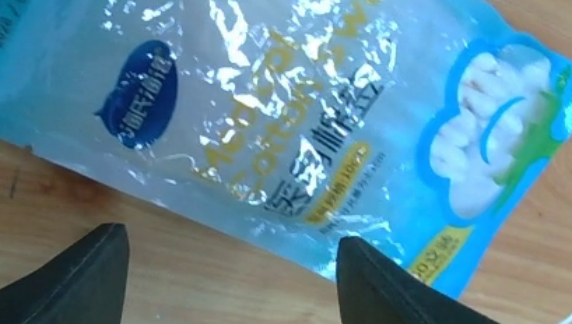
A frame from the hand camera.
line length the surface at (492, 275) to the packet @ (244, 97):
13 cm.
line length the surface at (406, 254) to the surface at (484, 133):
4 cm.
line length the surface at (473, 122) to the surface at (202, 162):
8 cm.
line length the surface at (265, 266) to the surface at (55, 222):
6 cm.
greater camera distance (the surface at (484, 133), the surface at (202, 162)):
The surface at (484, 133).
